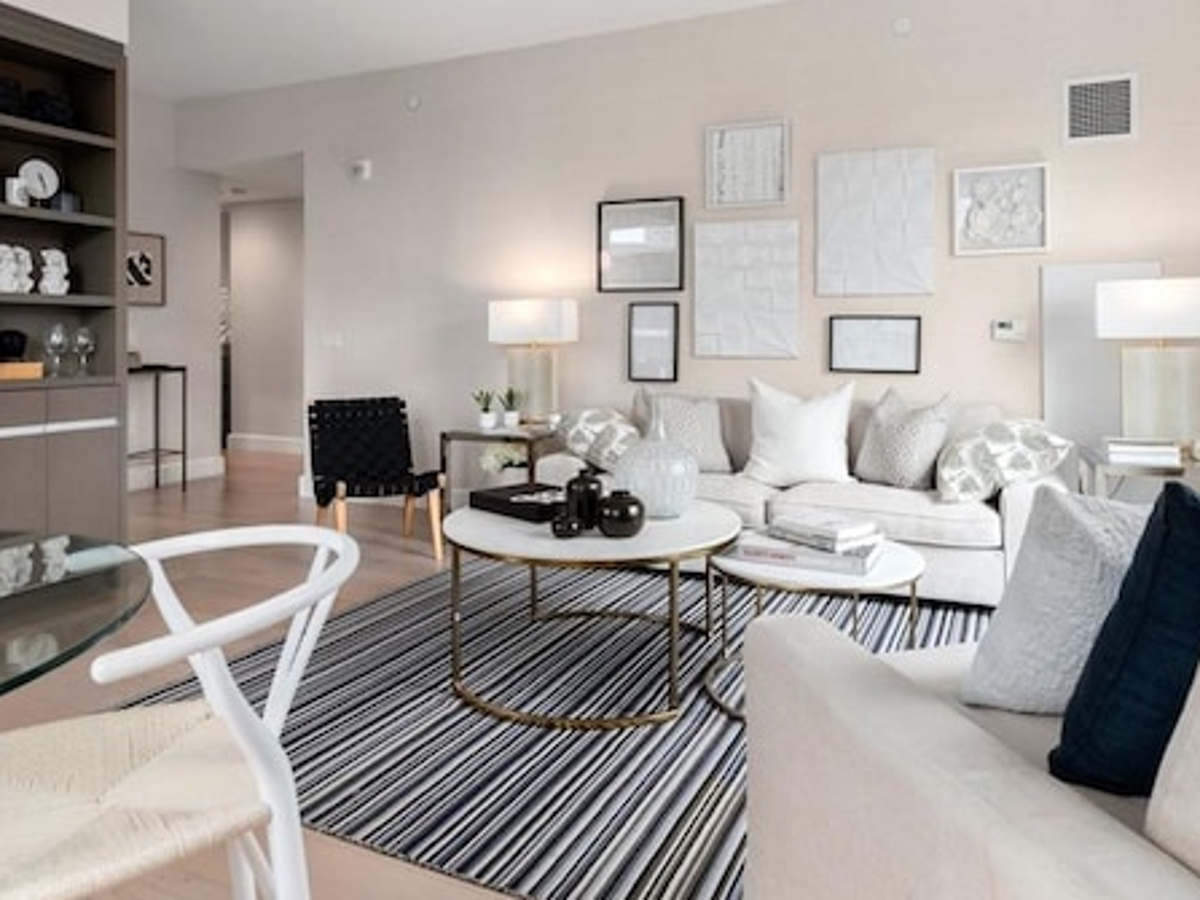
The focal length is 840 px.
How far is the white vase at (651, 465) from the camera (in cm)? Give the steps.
Edges: (628, 444), (693, 505)
Physical span ≈ 29.9 cm
Span in pixels = sqrt((693 - 628)^2 + (505 - 444)^2) = 89 px
Distance = focal length * physical span / span in pixels = 840 * 29.9 / 89 = 282.2 cm
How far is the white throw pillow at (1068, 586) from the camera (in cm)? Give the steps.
Edges: (1097, 497), (1013, 713)
Physical span ≈ 34.8 cm
Span in pixels = sqrt((1097 - 1013)^2 + (713 - 497)^2) = 232 px
Distance = focal length * physical span / span in pixels = 840 * 34.8 / 232 = 126.0 cm
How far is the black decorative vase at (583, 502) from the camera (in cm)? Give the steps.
Edges: (584, 468), (584, 531)
Physical span ≈ 20.0 cm
Span in pixels = 531 - 468 = 63 px
Distance = focal length * physical span / span in pixels = 840 * 20.0 / 63 = 266.7 cm
